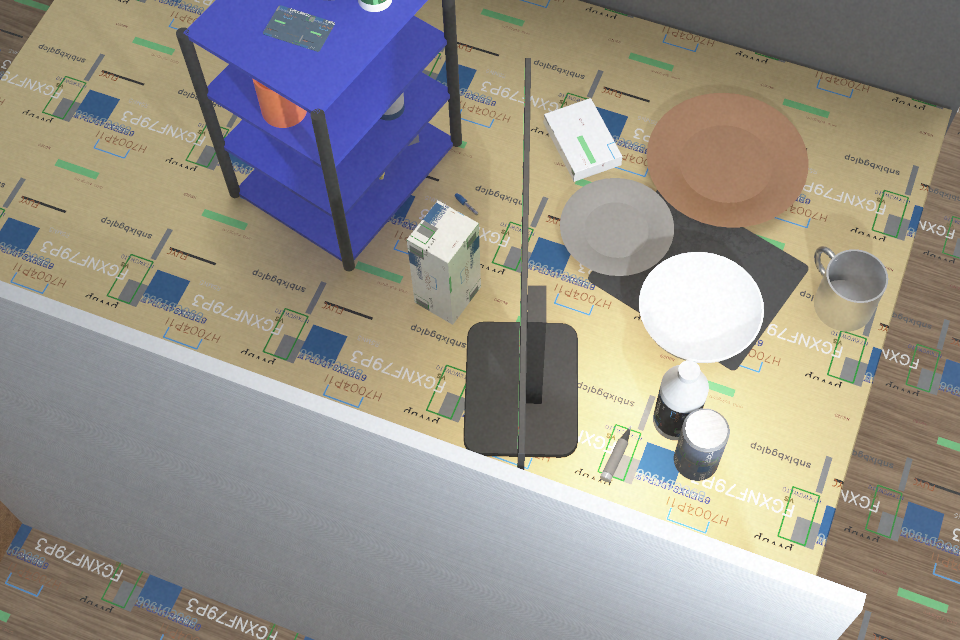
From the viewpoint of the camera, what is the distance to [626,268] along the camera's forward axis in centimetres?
215.7

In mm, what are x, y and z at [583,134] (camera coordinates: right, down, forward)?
(170, -304, 2257)

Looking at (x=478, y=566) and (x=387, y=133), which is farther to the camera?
(x=387, y=133)

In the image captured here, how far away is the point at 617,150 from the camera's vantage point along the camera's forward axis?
224.1 centimetres

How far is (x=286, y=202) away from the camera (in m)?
2.230

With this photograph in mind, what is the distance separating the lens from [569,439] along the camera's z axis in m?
2.033

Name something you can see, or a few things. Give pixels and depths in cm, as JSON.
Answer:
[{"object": "monitor", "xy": [501, 366], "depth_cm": 208.9}, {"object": "plate", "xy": [727, 160], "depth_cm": 225.6}]

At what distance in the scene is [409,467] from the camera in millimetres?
1658

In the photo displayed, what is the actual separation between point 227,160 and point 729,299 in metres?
0.811

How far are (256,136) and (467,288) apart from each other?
1.324ft

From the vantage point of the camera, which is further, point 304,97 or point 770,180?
point 770,180

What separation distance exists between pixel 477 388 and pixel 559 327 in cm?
16.2

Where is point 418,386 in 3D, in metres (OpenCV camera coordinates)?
(-0.093, 0.101, 2.087)

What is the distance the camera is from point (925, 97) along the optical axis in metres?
2.316

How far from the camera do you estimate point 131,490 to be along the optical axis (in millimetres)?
2318

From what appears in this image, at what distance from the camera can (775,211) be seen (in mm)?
2195

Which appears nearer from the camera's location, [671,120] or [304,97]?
[304,97]

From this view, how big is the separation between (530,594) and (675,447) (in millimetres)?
310
